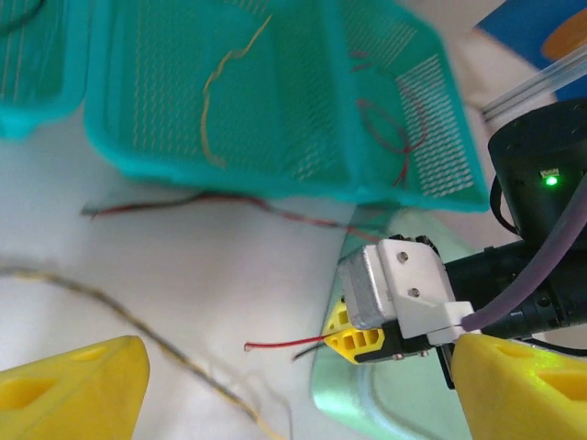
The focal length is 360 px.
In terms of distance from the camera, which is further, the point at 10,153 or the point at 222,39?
the point at 222,39

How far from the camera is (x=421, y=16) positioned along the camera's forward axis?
60.2 cm

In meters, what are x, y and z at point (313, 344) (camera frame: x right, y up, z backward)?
(0.022, -0.143, -0.413)

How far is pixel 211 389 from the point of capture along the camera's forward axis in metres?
0.339

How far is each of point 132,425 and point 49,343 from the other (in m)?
0.255

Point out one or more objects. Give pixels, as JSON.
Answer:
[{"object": "red cable", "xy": [284, 346]}]

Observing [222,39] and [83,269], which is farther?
[222,39]

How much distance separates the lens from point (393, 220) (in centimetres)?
42.7

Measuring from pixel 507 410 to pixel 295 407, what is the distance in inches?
13.71

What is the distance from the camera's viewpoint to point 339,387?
1.155 ft

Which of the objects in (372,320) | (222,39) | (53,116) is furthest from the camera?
(222,39)

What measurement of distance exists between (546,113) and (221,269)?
0.306 metres

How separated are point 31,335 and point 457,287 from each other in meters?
0.317

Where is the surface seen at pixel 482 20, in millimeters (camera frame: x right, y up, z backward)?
(350, 369, -662)

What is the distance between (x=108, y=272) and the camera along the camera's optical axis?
32.4 cm

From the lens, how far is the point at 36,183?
12.40 inches

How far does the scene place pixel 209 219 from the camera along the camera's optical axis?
0.393m

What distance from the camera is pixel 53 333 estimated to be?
0.945 ft
